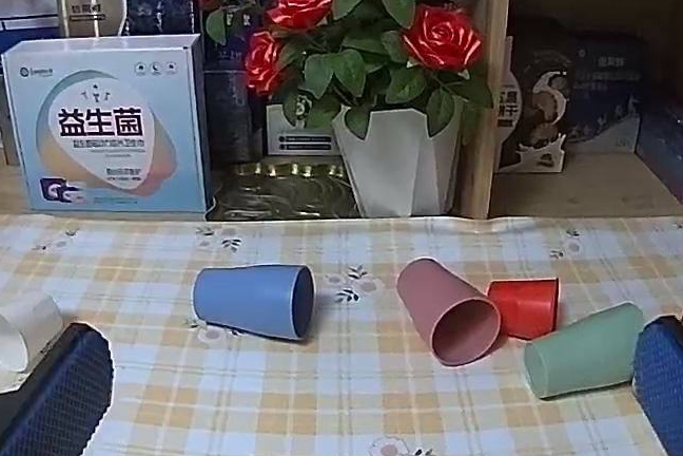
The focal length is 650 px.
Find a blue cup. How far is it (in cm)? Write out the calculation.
Position in the image: (270, 301)
Edge pixels: (253, 266), (253, 333)
Apparent span = 333 - 266 = 67 px
Actual span ≈ 6.3 cm
Depth = focal length * actual span / apparent span = 650 * 6.3 / 67 = 61.1 cm
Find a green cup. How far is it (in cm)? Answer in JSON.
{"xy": [592, 353], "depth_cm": 51.4}
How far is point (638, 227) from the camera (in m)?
0.811
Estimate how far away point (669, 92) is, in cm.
104.2
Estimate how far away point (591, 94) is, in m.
1.038
